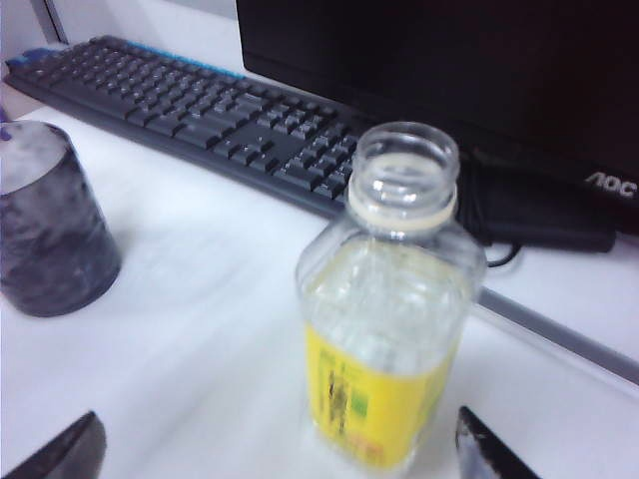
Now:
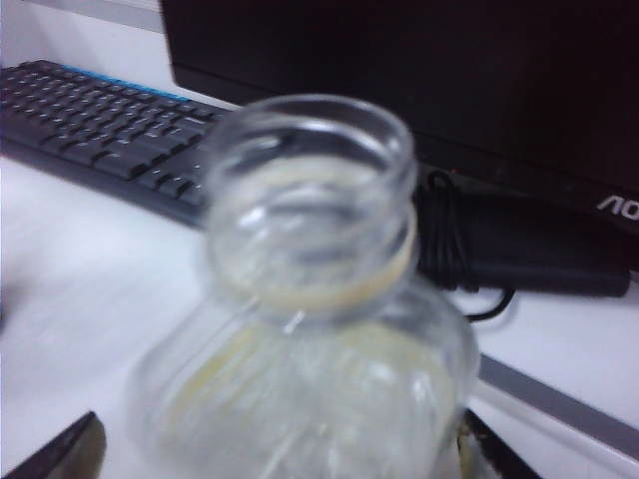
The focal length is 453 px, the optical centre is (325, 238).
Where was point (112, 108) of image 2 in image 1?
[180, 83]
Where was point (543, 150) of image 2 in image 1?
[547, 136]
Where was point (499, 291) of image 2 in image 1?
[508, 246]
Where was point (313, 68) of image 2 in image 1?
[367, 63]
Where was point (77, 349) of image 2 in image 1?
[182, 280]
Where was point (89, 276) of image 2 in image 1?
[181, 227]
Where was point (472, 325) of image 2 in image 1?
[486, 271]
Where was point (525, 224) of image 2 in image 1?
[534, 192]
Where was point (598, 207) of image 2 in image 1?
[586, 180]
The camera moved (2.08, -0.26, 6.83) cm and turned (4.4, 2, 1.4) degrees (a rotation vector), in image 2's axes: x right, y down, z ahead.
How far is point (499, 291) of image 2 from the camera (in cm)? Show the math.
Match in image 1: (508, 246)
Lens distortion: small
Corrected for the turn = (508, 246) rotated by (-4.4, -2, -1.4) degrees = (491, 276)
Parallax in y = 276 - 291 = -15 px
Pixels from centre = 276 - 238 = 38 px
Depth = (focal length * move down - pixels from centre * move ahead) / parallax = (453 * (-0.26) - 38 * 6.83) / (-15) = (-117.78 - 259.54) / (-15) = -377.32 / (-15) = 25.2 cm
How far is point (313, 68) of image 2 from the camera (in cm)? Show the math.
Match in image 1: (367, 63)
Lens distortion: small
Corrected for the turn = (367, 63) rotated by (-4.4, -2, -1.4) degrees = (346, 102)
Parallax in y = 102 - 68 = 34 px
Pixels from centre = 102 - 238 = -136 px
Depth = (focal length * move down - pixels from centre * move ahead) / parallax = (453 * (-0.26) - (-136) * 6.83) / 34 = (-117.78 - (-928.88)) / 34 = 811.1 / 34 = 23.9 cm
